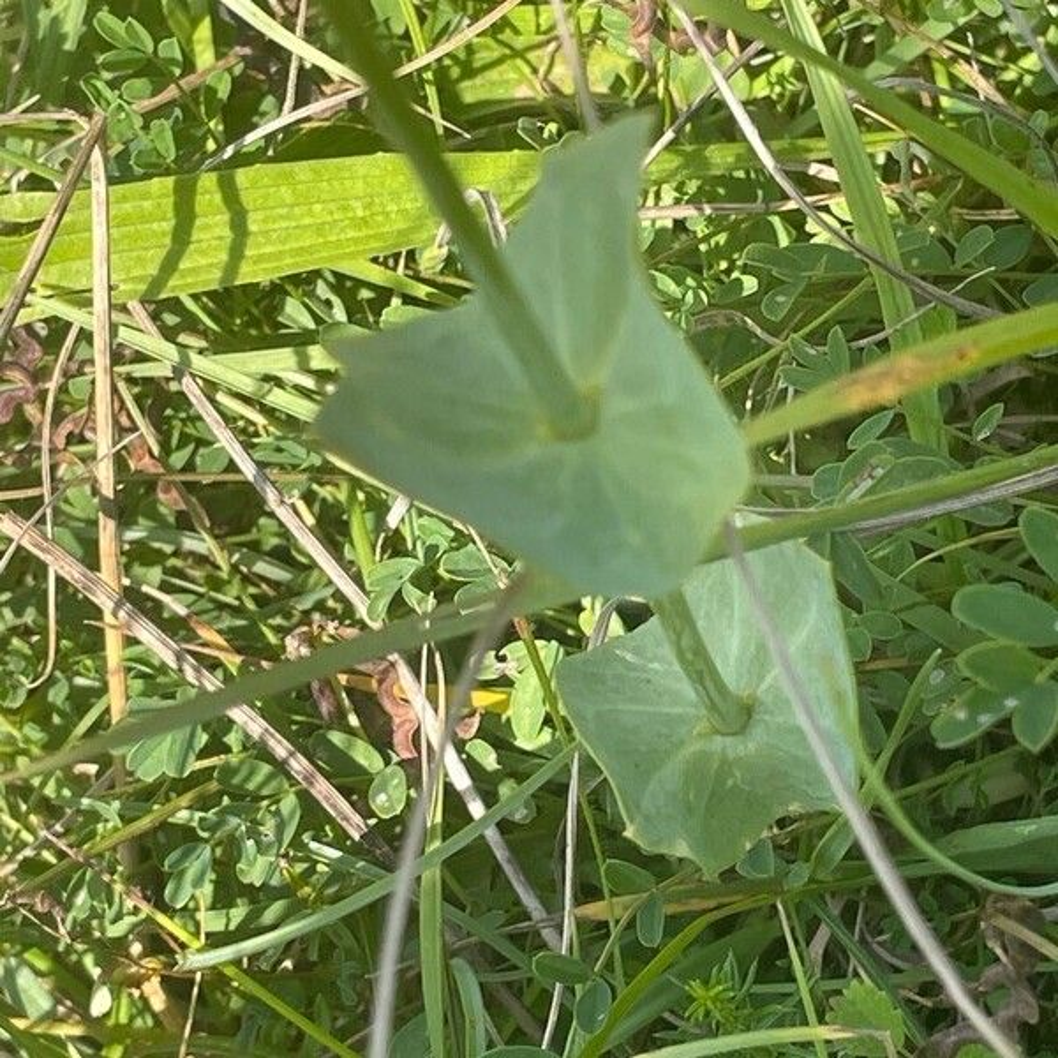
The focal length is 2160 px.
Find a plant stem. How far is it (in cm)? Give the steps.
Position in the image: (700, 665)
Edges: (662, 596), (737, 732)
Size in the image = sqrt((737 - 662)^2 + (732 - 596)^2) = 155 px
Real size: about 1.6 cm
Distance = focal length * real size / size in the image = 2160 * 1.6 / 155 = 22.3 cm
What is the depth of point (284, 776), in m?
0.280
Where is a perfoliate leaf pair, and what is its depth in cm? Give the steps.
Position in the image: (505, 431)
Edges: (547, 159), (596, 589)
Size in the image = sqrt((596 - 547)^2 + (589 - 159)^2) = 433 px
Real size: about 3.7 cm
Distance = focal length * real size / size in the image = 2160 * 3.7 / 433 = 18.5 cm
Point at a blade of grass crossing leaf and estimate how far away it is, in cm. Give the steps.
Position in the image: (385, 882)
Edges: (180, 967), (572, 755)
Size in the image = sqrt((572 - 180)^2 + (967 - 755)^2) = 446 px
Real size: about 5.1 cm
Distance = focal length * real size / size in the image = 2160 * 5.1 / 446 = 24.7 cm
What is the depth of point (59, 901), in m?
0.282
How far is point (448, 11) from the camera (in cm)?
30.4
